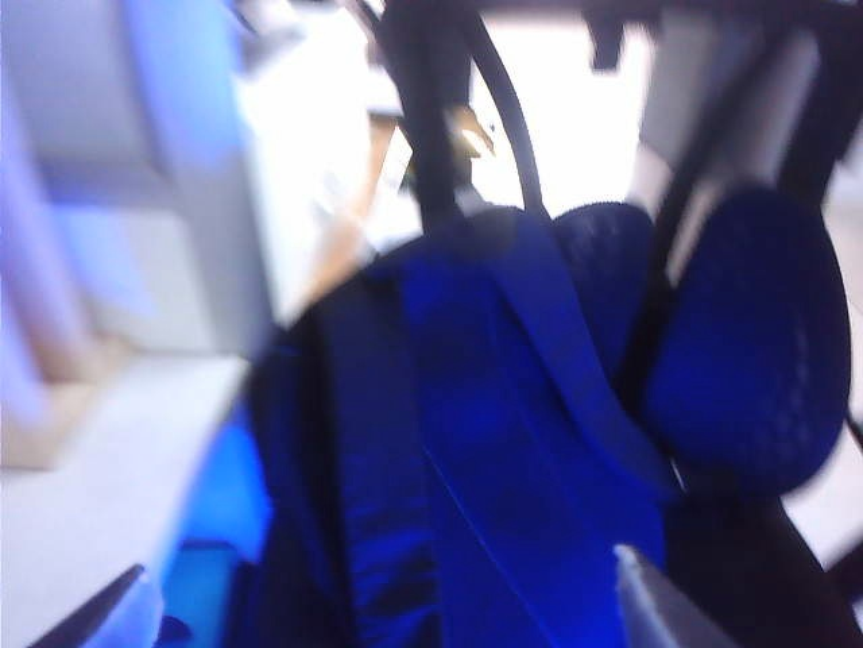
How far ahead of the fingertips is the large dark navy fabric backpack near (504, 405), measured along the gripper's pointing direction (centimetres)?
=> 33.7
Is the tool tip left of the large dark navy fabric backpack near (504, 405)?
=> yes
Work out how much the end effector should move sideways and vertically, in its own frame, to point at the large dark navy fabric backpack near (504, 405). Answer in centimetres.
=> right 5.6 and down 21.7
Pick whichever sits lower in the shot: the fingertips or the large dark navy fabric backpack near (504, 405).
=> the fingertips
